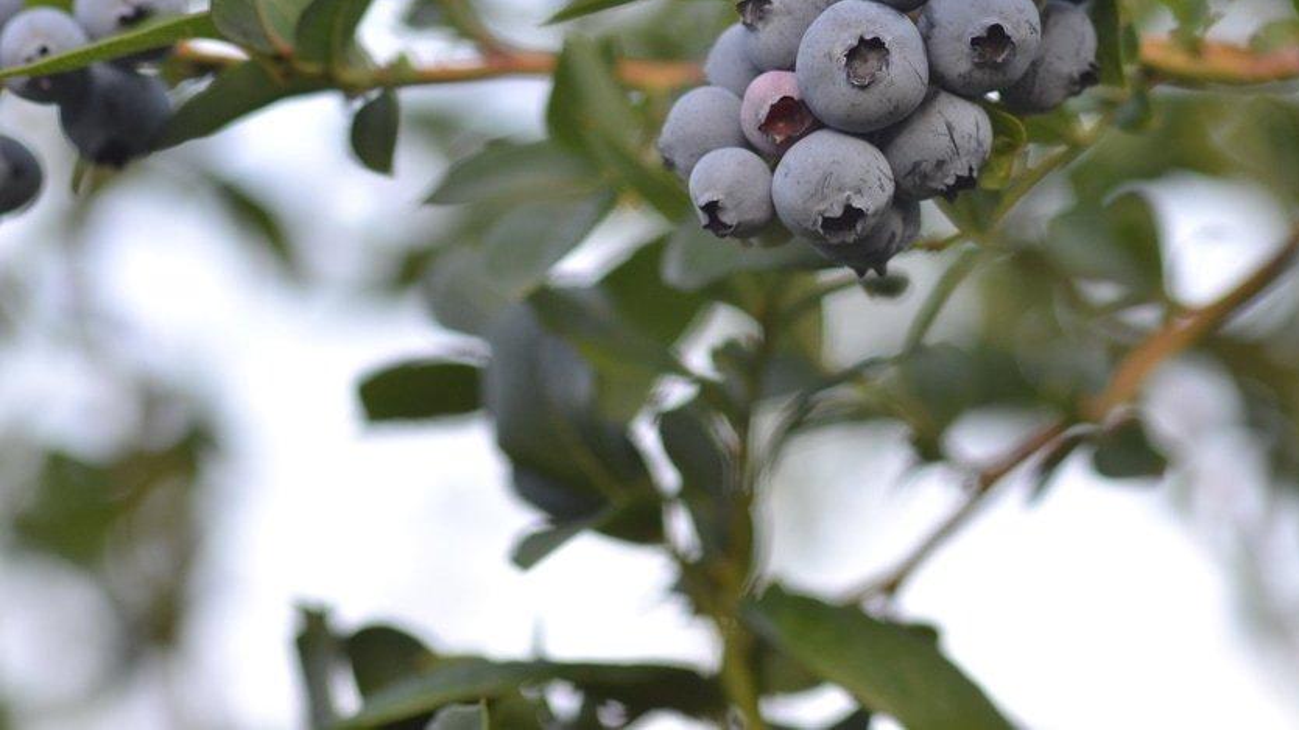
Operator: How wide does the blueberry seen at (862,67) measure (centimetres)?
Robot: 1.5 cm
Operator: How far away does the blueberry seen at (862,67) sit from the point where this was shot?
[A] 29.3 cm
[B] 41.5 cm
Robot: A
